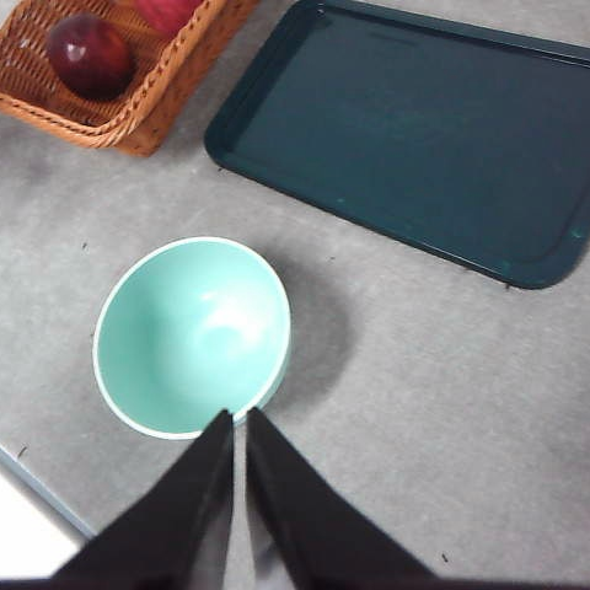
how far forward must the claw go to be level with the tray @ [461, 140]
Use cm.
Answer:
26.5 cm.
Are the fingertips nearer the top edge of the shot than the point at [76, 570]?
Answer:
Yes.
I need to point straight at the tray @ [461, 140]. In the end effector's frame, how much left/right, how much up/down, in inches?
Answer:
Right: 5.7 in, up: 1.3 in.
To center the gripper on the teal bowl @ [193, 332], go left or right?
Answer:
Left.
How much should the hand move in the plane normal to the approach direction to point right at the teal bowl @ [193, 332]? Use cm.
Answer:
Left: 3.0 cm, down: 8.6 cm.
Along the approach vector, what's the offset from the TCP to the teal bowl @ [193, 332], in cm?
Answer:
23.2 cm.
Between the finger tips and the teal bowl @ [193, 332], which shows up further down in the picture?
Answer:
The finger tips.
